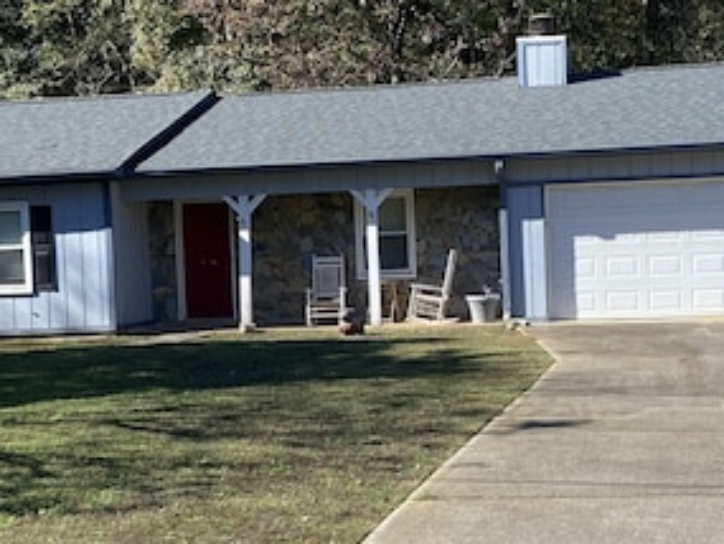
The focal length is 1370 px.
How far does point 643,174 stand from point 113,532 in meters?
15.0

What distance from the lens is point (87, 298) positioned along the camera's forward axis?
72.7ft

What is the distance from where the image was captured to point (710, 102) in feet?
73.2

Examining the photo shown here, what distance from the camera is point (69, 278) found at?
73.1ft

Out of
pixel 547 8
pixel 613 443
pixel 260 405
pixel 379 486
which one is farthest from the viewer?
pixel 547 8

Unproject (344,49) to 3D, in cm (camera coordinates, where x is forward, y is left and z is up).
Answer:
(3293, 42, 525)

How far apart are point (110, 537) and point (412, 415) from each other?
4.98 m

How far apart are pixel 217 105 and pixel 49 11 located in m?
13.3

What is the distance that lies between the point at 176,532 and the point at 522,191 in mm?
14733

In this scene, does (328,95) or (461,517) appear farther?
(328,95)

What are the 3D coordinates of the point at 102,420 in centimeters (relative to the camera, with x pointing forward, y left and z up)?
(1163, 220, -126)

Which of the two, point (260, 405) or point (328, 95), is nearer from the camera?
point (260, 405)

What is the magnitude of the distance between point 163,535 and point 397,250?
15930 millimetres

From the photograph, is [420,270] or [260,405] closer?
[260,405]

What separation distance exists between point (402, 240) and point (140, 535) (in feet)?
52.3

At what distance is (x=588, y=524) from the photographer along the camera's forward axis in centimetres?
756

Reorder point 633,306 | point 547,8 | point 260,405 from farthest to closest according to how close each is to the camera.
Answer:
point 547,8 > point 633,306 > point 260,405

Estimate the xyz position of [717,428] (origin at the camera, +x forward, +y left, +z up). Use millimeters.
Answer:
(11106, -2899, -1274)

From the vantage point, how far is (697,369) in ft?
49.6

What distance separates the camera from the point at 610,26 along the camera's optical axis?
118 ft

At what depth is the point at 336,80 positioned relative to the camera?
108ft

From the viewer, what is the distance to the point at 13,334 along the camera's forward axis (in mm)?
22455

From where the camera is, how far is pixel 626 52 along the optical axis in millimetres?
36625
